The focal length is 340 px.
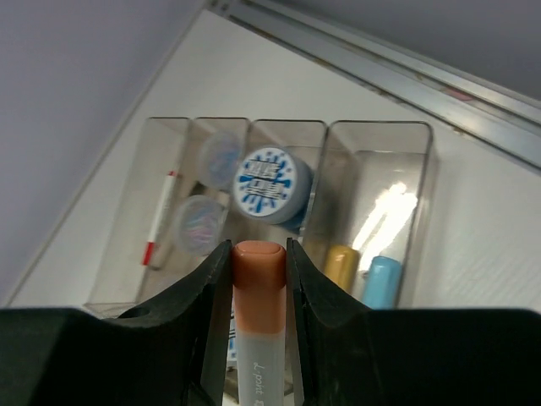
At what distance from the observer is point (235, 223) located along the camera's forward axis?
1.033ft

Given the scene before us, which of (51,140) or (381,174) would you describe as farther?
(51,140)

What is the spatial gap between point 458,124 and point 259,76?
22.8 centimetres

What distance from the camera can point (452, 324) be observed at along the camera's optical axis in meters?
0.03

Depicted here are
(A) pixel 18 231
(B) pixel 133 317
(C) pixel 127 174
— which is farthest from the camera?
(A) pixel 18 231

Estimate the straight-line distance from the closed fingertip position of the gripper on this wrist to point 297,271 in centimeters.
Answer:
4.6

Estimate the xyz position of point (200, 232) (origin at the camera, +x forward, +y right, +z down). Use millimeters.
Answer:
(320, -68, 25)

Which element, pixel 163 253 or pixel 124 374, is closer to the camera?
pixel 124 374

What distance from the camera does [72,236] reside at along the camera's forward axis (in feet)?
1.72

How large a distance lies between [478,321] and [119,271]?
0.42 metres

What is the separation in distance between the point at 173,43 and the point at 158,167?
0.23 meters

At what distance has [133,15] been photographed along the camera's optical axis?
1.552 ft

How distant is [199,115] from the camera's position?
0.44m

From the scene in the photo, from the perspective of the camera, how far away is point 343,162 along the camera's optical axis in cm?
30.3

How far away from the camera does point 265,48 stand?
408 millimetres

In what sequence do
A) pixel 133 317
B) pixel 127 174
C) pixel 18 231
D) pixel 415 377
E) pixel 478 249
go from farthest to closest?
1. pixel 18 231
2. pixel 127 174
3. pixel 478 249
4. pixel 133 317
5. pixel 415 377

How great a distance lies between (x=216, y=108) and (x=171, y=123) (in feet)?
0.22

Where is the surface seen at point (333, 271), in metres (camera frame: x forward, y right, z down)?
(0.278, 0.051, 0.055)

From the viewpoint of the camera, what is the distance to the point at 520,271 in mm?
230

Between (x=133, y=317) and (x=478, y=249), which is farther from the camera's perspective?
(x=478, y=249)

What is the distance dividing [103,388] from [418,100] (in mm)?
330

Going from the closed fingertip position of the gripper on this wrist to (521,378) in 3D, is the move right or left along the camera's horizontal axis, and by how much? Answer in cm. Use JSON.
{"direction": "right", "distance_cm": 2.8}

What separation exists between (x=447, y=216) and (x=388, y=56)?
176 mm

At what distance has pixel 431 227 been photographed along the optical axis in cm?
26.6

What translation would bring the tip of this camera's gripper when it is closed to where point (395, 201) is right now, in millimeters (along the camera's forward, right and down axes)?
(136, 110, -22)

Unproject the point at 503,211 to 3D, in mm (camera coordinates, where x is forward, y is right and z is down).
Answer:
(244, 170, 5)

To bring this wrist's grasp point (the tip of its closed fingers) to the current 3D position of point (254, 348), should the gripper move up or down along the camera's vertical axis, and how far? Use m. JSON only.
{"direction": "down", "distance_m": 0.047}
